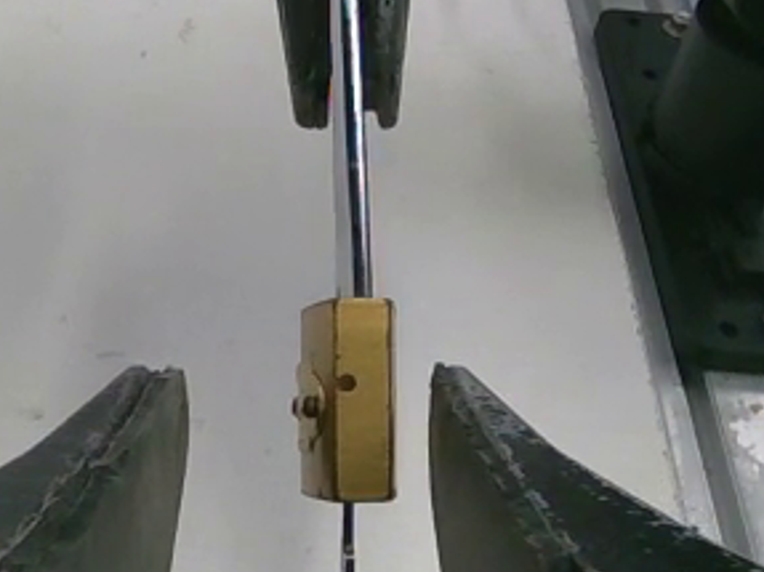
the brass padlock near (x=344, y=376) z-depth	0.132 m.
